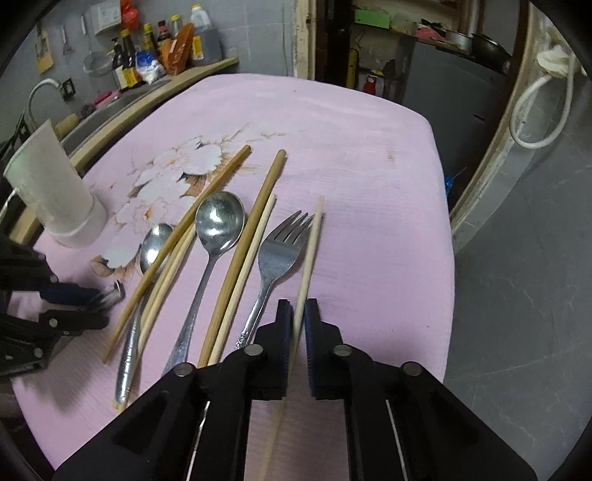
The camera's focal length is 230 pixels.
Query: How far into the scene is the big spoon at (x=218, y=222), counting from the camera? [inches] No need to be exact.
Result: About 6 inches from the camera.
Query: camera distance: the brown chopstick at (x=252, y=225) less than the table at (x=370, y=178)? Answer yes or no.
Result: Yes
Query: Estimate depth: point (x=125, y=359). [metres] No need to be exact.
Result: It's roughly 0.11 metres from the lens.
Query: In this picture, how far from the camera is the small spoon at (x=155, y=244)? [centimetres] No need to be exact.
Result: Somewhere near 16 centimetres.
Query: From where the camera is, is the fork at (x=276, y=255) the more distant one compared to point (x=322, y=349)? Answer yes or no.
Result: Yes
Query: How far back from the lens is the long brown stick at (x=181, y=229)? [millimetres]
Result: Estimated at 163 millimetres.
